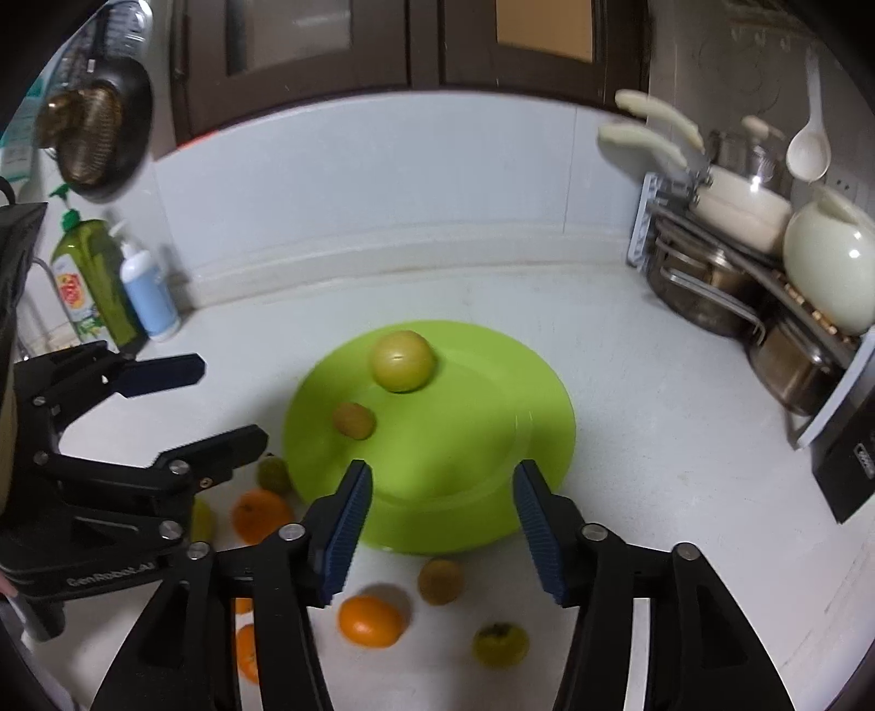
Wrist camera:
Measured across, the big yellow-green fruit seen at (402,356) comes to 5.0 cm.
From the big yellow-green fruit seen at (402,356) to the pot rack seen at (660,193) it is 45.5 cm.
Of the pot rack seen at (660,193) and the big yellow-green fruit seen at (402,356), nearest the camera position is the big yellow-green fruit.
